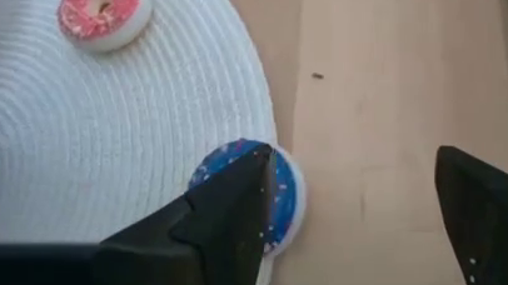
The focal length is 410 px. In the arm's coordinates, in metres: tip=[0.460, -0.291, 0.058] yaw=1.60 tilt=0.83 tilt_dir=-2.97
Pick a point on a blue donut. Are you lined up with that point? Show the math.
Blue donut: at (284, 200)
Going straight down, the gripper lands at: (362, 219)
Offset right in the picture ≈ -0.028 m
Offset up in the picture ≈ 0.004 m
Picture right, in the arm's axes = (cos(yaw), sin(yaw)) = (cos(1.60), sin(1.60)) = (-0.029, 1.000)
Picture up, in the arm's axes = (-sin(yaw), cos(yaw)) = (-1.000, -0.029)
Move = offset right × picture right + offset up × picture up = -0.028 × (-0.029, 1.000) + 0.004 × (-1.000, -0.029) = (-0.003, -0.028) m
Goal = tip + move = (0.460, -0.291) + (-0.003, -0.028) = (0.457, -0.319) m
Distance to move = √((-0.003)² + (-0.028)²) = 0.028 m
Lined up (within 0.02 m)? 0.028 ≥ 0.02, so no
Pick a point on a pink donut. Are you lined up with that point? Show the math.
Pink donut: at (103, 5)
Going straight down, the gripper lands at: (362, 219)
Offset right in the picture ≈ -0.125 m
Offset up in the picture ≈ 0.105 m
Picture right, in the arm's axes = (cos(yaw), sin(yaw)) = (cos(1.60), sin(1.60)) = (-0.029, 1.000)
Picture up, in the arm's axes = (-sin(yaw), cos(yaw)) = (-1.000, -0.029)
Move = offset right × picture right + offset up × picture up = -0.125 × (-0.029, 1.000) + 0.105 × (-1.000, -0.029) = (-0.101, -0.128) m
Goal = tip + move = (0.460, -0.291) + (-0.101, -0.128) = (0.359, -0.419) m
Distance to move = √((-0.101)² + (-0.128)²) = 0.163 m
Lined up (within 0.02 m)? 0.163 ≥ 0.02, so no
